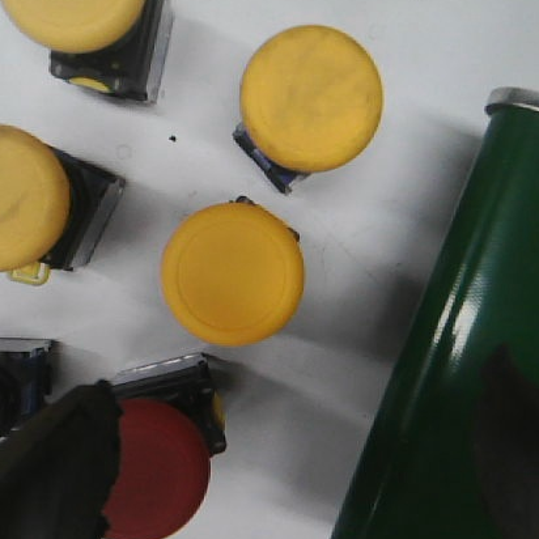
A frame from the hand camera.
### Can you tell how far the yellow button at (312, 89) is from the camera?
16.9 cm.

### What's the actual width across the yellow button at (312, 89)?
3.7 cm.

